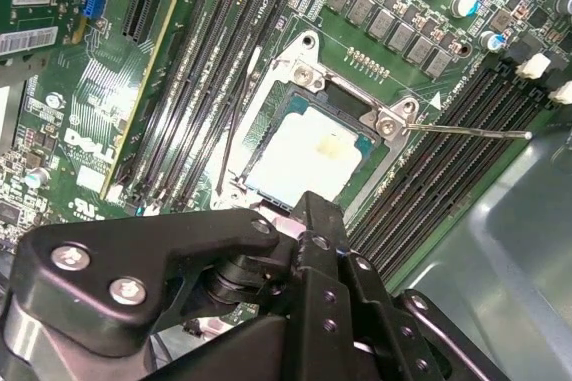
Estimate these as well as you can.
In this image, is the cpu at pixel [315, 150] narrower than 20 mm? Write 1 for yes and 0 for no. 0
